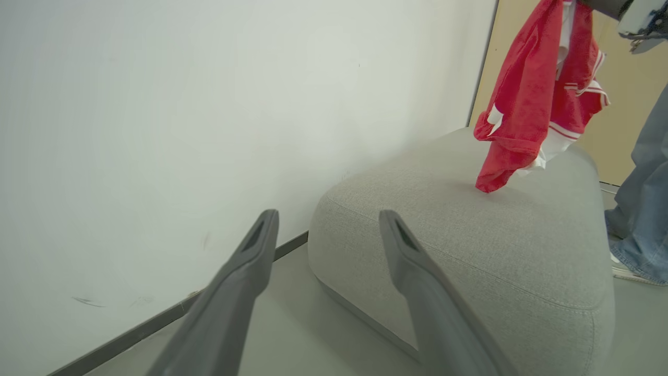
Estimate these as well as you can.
Depth check: which is nearer the camera, the spot at (279,296) or the seat at pixel (469,245)?
Answer: It looks like the seat at pixel (469,245) is nearer.
How far is the spot at (193,178) from me, looking through this camera in inches?
Answer: Looks like 23.4 in.
From the camera's point of view, which is nearer: the spot at (279,336) or the spot at (94,59)?
Answer: It's the spot at (94,59).
